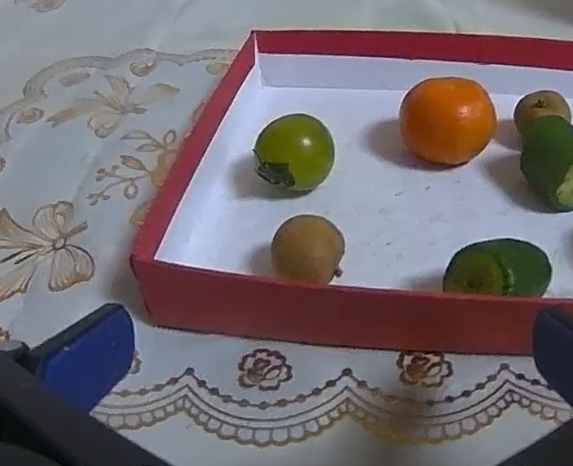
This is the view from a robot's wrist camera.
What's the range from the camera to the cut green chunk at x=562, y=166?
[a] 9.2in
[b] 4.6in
[a]
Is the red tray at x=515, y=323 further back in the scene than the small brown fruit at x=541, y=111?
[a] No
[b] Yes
[a]
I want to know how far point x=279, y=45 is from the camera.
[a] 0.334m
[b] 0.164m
[a]
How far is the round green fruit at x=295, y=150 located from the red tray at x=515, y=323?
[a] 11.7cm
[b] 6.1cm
[a]
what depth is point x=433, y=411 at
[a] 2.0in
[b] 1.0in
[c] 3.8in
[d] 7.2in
[d]
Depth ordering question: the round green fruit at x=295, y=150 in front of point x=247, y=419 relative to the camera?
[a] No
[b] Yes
[a]
